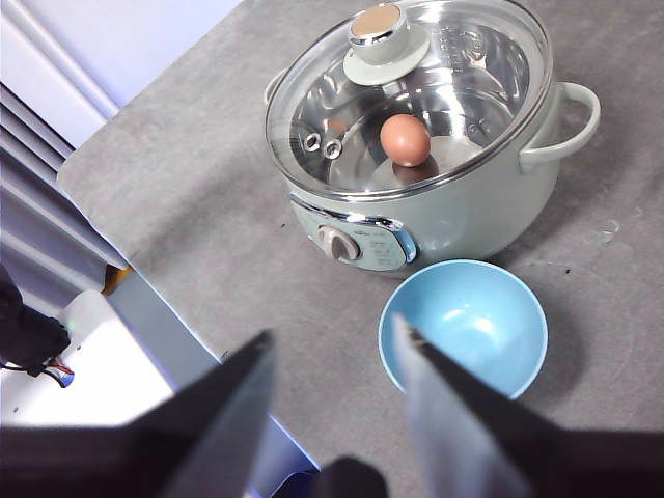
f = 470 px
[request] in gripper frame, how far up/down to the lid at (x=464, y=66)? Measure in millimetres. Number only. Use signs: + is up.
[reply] 71
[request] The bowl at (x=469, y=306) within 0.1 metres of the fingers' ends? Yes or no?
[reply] no
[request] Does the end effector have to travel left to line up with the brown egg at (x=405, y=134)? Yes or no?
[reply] no
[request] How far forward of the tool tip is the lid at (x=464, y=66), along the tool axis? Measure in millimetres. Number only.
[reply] 350
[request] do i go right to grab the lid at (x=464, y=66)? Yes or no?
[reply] yes
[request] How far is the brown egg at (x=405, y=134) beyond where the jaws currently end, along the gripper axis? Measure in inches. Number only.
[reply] 12.5
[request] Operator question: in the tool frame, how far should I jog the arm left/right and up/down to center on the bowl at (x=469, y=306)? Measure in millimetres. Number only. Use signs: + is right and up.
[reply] (107, -113)
